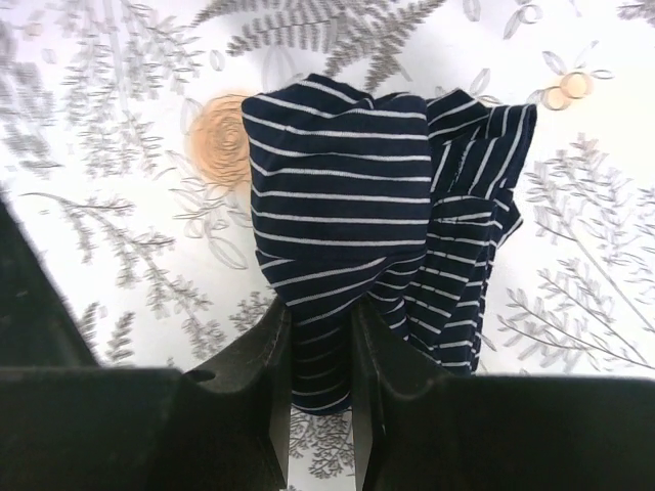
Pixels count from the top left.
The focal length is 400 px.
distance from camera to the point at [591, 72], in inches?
It's about 5.6 inches away.
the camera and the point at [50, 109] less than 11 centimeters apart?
no
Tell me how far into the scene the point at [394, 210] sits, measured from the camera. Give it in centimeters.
11.1 centimeters or so.
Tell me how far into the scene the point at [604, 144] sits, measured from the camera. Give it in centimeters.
Roughly 14.1 centimeters.
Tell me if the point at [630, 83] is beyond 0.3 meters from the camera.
no
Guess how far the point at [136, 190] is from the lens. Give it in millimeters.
That's 184 millimeters.
